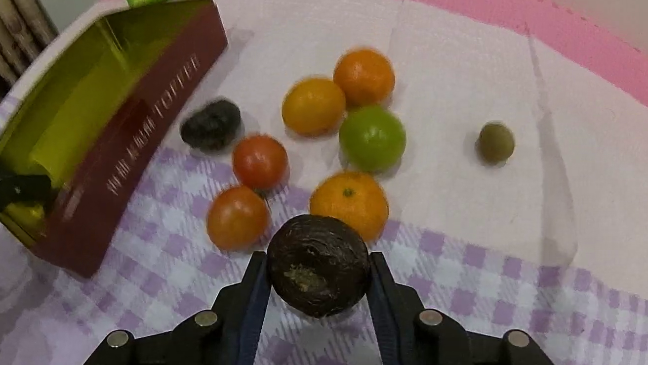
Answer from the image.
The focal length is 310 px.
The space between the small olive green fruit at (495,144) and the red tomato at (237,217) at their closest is 128 millimetres.
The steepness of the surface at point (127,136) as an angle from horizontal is 89°.
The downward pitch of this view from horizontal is 61°.
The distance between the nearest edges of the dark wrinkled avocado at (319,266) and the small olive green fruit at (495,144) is 106 millimetres.
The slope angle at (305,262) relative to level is 33°.
